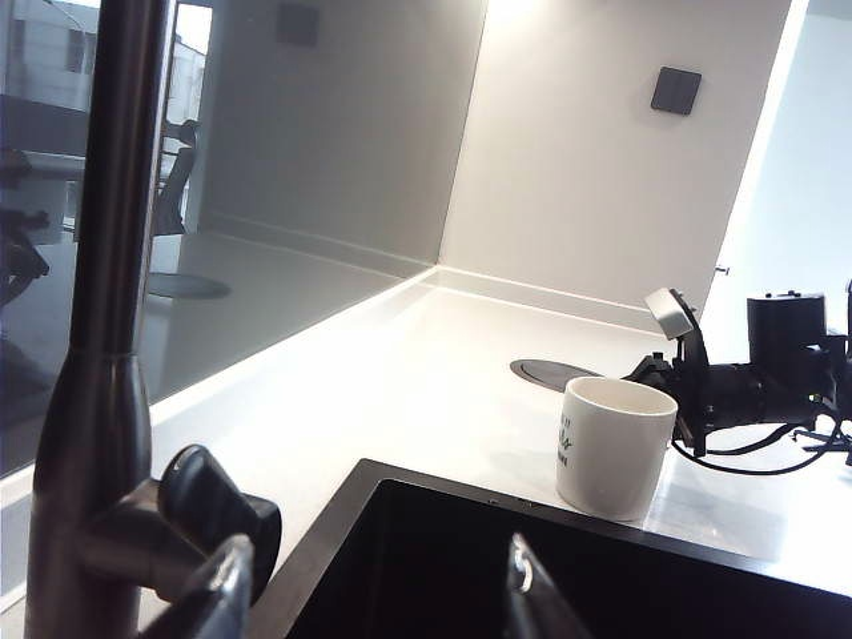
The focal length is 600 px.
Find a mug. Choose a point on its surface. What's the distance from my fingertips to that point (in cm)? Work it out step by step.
Where the fingertips would meet: at (378, 563), depth ≈ 9.5 cm
Mug: at (617, 426), depth ≈ 46.3 cm
Ahead = object depth - fingertip depth = 46.3 - 9.5 = 36.8 cm
Right of the fingertips ≈ 14.7 cm
Down from the fingertips ≈ 4.3 cm
Straight-line distance = sqrt(ahead^2 + right^2 + down^2) = sqrt(36.8^2 + 14.7^2 + 4.3^2) = 39.9 cm
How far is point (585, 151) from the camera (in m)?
1.328
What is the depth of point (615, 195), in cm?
134.3
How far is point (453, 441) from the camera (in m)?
0.571
